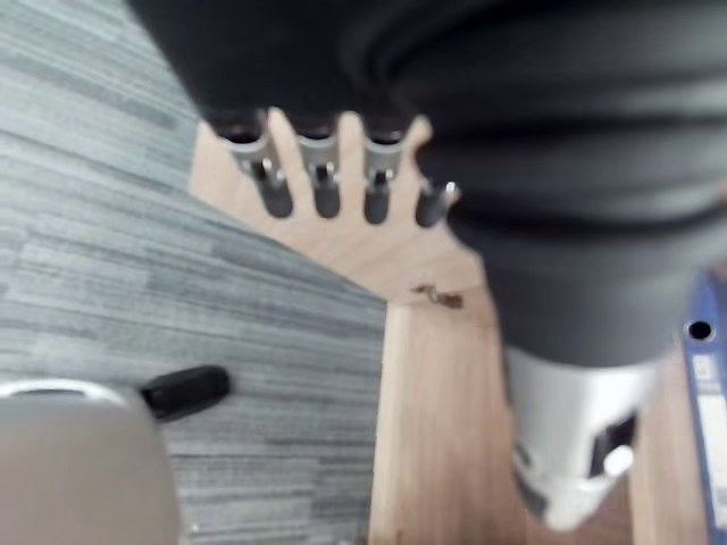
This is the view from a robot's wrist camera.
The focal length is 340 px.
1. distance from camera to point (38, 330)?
17.8 inches
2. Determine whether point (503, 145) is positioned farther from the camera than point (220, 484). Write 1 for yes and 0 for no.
0
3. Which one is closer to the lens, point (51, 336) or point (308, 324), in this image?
point (51, 336)
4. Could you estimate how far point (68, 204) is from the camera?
19.6 inches
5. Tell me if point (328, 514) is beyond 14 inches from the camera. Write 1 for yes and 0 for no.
1
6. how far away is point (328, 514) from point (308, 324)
13.1 inches
